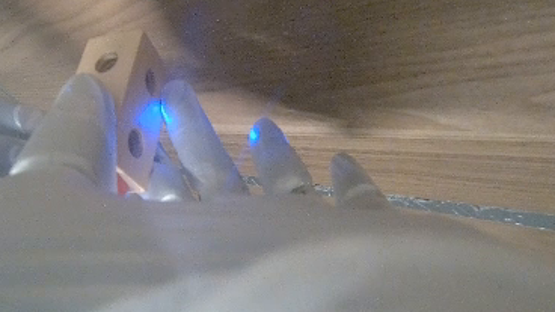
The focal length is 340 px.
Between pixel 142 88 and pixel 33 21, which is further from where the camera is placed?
pixel 33 21

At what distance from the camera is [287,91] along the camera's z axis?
211 millimetres

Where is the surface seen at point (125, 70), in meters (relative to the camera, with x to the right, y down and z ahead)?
(-0.056, -0.029, 0.120)

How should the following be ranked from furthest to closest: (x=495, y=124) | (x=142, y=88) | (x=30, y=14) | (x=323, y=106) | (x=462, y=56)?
(x=30, y=14) > (x=323, y=106) > (x=495, y=124) > (x=462, y=56) > (x=142, y=88)

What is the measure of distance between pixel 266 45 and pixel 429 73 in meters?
0.080

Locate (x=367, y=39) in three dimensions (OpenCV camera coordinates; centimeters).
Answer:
(3.9, -4.7, 16.4)

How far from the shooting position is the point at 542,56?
145 mm

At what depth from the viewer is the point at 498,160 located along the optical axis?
0.196 metres

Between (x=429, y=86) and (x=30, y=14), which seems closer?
(x=429, y=86)

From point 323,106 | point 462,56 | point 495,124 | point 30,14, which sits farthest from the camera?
point 30,14

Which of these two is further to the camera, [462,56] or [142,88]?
[462,56]

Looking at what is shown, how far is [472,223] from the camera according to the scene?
0.251 metres

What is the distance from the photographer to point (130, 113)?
118 mm

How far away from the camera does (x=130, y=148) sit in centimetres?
11.6

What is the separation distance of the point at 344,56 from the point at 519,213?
14.6 cm

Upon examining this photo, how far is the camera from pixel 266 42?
7.35 inches

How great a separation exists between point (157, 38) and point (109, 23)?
0.124 ft

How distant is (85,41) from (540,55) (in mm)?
270

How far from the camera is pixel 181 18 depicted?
0.639ft

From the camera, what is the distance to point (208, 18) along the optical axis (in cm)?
18.7

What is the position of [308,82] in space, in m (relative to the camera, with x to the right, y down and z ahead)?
(0.016, -0.037, 0.198)

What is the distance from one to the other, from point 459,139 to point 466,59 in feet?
0.163

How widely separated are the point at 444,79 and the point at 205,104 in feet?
0.518
